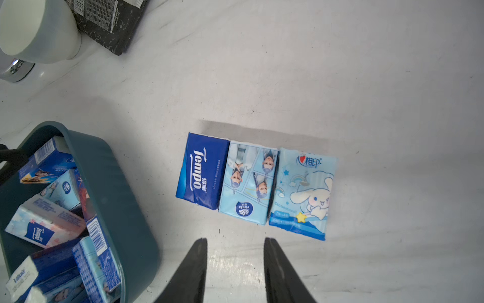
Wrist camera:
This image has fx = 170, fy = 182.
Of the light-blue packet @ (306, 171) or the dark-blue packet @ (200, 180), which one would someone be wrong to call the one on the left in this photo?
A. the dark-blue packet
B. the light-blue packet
B.
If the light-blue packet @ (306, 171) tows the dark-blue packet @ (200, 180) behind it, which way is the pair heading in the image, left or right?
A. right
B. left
A.
